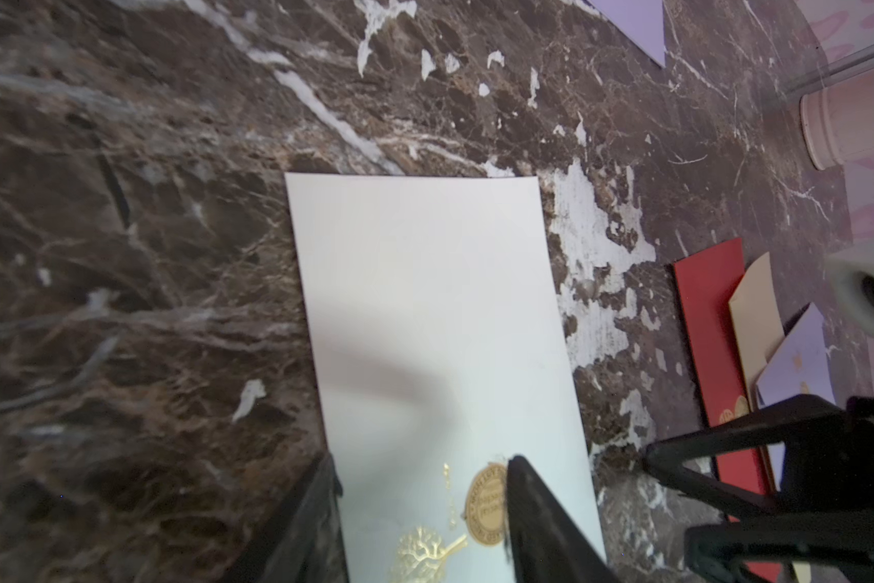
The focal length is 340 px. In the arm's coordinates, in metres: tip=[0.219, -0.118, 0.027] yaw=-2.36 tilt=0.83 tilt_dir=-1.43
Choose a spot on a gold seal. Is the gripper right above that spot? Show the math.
Gold seal: pixel (485, 513)
Spot straight below the gripper: (391, 458)
Offset right in the picture ≈ 0.039 m
Offset up in the picture ≈ -0.023 m
Picture right, in the arm's axes = (cos(yaw), sin(yaw)) = (cos(-2.36), sin(-2.36)) = (-0.710, -0.704)
Picture up, in the arm's axes = (-sin(yaw), cos(yaw)) = (0.704, -0.710)
Move = offset right × picture right + offset up × picture up = 0.039 × (-0.710, -0.704) + (-0.023) × (0.704, -0.710) = (-0.044, -0.011) m
Target = tip + move = (0.219, -0.118) + (-0.044, -0.011) = (0.175, -0.129) m
Length of the move = √((-0.044)² + (-0.011)²) = 0.045 m
Lined up (within 0.02 m)? 0.045 ≥ 0.02, so no
